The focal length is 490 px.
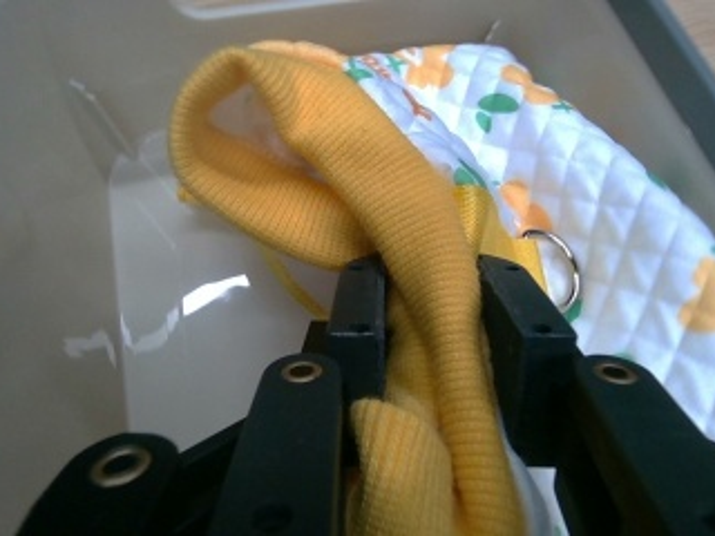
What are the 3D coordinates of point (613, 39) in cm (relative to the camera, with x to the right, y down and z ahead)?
(8.1, -7.2, 14.8)

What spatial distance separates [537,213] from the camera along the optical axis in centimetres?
15.6

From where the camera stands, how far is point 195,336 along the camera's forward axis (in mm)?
181

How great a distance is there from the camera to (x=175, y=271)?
0.190 m

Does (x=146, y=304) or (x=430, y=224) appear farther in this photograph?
(x=146, y=304)

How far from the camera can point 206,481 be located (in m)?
0.067

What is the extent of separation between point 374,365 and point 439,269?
0.024 metres

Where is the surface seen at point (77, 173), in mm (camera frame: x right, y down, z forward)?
(-101, -34, 179)

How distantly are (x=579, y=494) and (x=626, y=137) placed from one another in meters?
0.122

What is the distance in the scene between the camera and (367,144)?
0.096 m

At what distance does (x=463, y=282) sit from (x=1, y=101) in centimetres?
14.0

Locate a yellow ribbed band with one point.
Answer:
(300, 144)

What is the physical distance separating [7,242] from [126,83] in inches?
3.24

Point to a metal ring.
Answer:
[550,262]

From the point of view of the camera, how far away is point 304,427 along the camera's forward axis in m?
0.062

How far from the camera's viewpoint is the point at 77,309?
0.157 m

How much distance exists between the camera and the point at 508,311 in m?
0.080

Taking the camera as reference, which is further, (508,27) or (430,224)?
(508,27)

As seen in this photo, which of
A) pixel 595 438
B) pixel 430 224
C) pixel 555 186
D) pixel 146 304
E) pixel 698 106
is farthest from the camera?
pixel 146 304

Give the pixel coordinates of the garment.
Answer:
(624, 211)
